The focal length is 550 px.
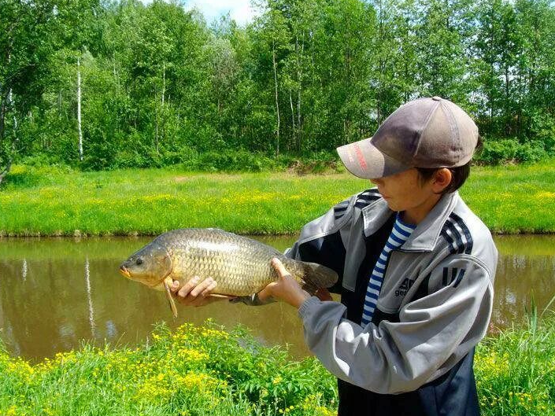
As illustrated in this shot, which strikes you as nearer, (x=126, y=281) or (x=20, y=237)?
(x=126, y=281)

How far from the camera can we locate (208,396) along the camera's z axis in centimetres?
404

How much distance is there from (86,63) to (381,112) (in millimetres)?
17746

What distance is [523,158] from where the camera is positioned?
26115mm

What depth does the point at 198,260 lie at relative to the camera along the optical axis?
8.20 feet

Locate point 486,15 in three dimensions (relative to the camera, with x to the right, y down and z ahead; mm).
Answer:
(11995, -11089, 31580)

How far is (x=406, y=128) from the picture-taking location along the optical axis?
5.30 ft

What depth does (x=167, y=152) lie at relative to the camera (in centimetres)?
2983

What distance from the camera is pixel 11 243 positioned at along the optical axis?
14338 mm

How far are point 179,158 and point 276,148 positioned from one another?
17.5ft

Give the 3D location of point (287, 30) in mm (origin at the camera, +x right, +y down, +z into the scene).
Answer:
(532, -9175, 28580)

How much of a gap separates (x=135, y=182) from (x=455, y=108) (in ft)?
74.2

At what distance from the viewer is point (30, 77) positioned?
21613mm

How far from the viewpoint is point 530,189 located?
16787mm

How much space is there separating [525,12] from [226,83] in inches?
723

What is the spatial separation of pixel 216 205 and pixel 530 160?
1723 centimetres

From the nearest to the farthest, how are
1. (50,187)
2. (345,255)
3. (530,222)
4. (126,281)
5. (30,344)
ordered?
(345,255)
(30,344)
(126,281)
(530,222)
(50,187)

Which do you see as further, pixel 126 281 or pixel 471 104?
pixel 471 104

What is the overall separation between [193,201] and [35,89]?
10.2m

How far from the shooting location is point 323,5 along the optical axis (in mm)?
31131

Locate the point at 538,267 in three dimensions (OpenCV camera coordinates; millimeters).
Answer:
(5127, 1177, 10730)

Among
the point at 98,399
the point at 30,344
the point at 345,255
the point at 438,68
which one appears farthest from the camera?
the point at 438,68

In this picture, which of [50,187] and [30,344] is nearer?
[30,344]
